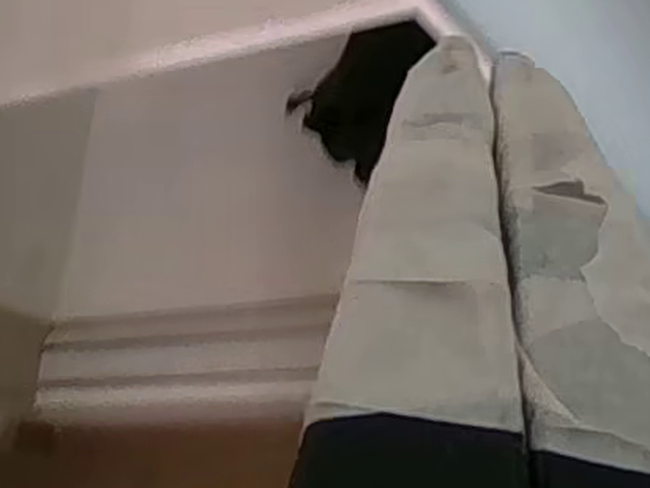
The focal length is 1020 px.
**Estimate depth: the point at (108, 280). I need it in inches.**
roughly 47.2 in

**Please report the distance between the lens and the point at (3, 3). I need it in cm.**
roughly 65.1 cm

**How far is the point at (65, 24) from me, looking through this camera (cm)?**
roughly 61.2 cm

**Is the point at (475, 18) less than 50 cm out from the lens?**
yes

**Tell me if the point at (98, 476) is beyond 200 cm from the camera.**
no

